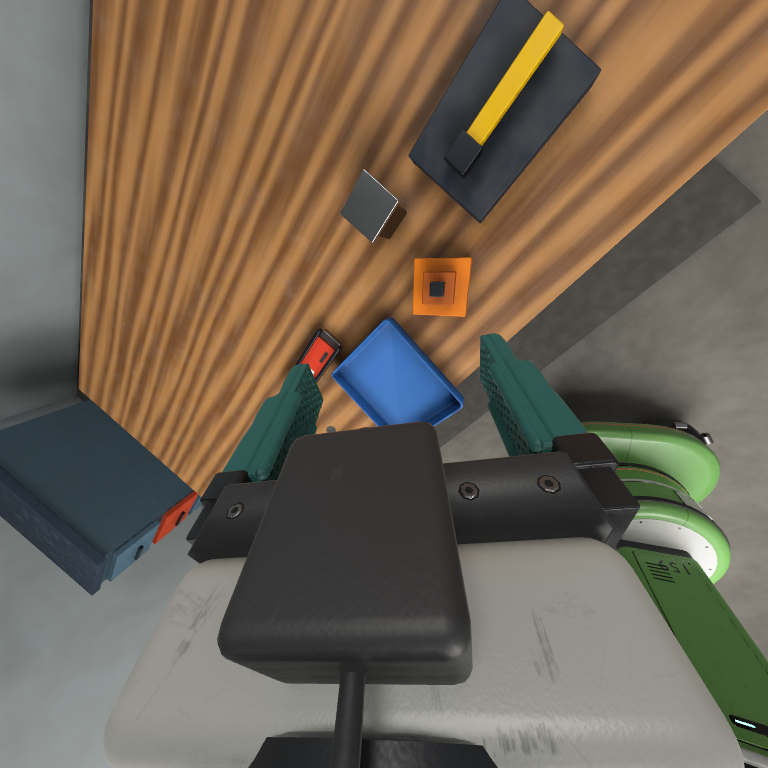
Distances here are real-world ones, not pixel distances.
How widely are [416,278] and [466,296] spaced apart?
3.44 inches

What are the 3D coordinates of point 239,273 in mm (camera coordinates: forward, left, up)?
(602, 318, 243)

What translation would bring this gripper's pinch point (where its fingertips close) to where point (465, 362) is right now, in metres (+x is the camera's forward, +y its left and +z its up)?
(0.355, -0.147, 0.032)

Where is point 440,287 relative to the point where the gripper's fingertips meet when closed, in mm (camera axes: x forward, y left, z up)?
(260, -80, 139)

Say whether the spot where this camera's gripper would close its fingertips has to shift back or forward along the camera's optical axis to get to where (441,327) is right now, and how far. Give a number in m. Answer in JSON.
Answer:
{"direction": "forward", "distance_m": 0.345}

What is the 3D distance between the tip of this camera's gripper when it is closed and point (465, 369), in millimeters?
390

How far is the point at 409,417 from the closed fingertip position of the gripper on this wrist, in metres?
0.45

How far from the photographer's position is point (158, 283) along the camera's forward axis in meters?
0.69

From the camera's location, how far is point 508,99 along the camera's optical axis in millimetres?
321

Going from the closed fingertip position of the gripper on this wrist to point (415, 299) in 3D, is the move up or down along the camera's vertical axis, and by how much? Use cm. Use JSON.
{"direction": "up", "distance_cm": 13.7}

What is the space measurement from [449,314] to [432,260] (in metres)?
0.09

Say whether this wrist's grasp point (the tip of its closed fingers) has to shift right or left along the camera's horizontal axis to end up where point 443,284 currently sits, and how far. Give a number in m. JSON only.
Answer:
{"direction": "right", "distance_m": 0.084}

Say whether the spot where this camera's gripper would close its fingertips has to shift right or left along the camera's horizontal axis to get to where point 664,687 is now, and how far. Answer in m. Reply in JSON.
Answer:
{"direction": "right", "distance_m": 0.031}

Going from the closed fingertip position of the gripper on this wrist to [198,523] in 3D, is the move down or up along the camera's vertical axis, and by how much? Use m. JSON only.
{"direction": "down", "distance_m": 0.051}

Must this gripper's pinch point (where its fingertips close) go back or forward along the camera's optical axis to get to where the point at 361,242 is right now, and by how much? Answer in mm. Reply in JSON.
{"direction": "forward", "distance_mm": 334}

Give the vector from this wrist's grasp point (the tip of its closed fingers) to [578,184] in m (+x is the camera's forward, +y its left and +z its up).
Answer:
(0.213, -0.257, 0.262)

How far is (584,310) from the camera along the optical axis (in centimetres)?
107.3

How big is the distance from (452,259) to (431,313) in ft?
0.29

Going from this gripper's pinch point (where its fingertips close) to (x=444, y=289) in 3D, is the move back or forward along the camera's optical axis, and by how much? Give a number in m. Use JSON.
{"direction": "forward", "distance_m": 0.267}

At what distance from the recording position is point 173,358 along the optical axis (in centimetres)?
78.4
